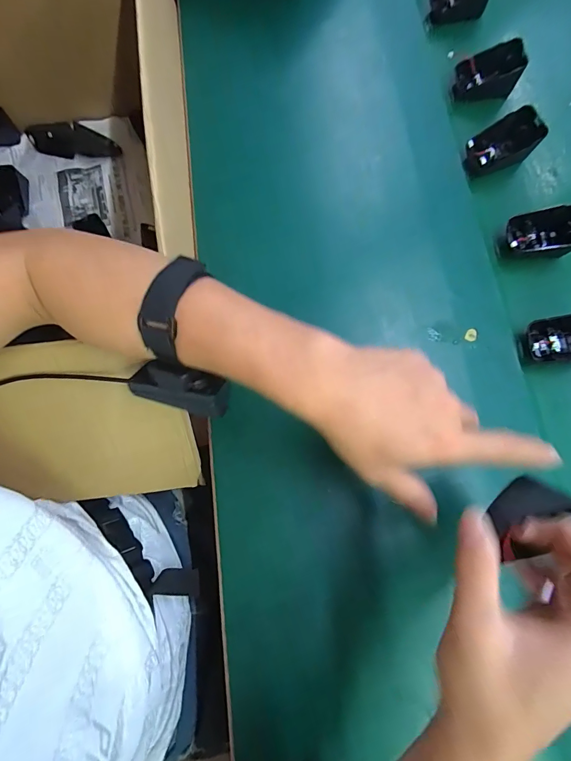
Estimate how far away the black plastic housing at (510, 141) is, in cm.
40.3
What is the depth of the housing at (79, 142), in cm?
60.5
